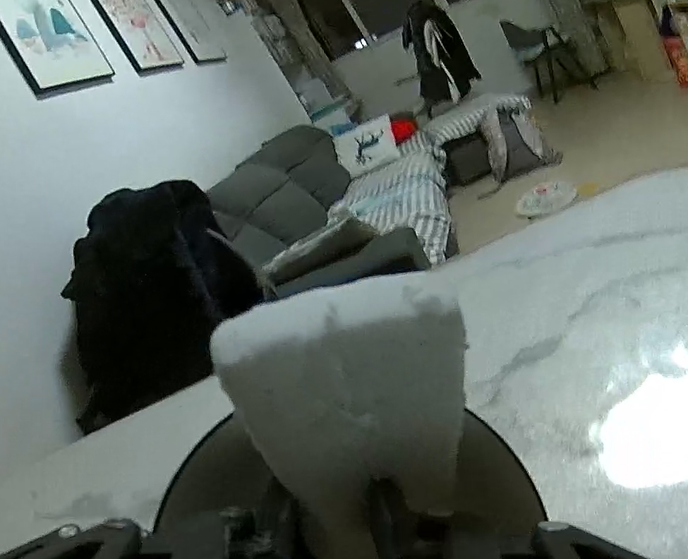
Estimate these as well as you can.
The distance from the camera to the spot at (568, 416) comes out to 22 cm.
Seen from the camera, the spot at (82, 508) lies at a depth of 41 cm.
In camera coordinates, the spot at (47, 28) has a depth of 158 cm.
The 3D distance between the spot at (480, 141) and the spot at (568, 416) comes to 299 cm.
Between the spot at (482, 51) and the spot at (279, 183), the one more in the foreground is the spot at (279, 183).
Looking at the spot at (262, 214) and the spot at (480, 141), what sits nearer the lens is the spot at (262, 214).
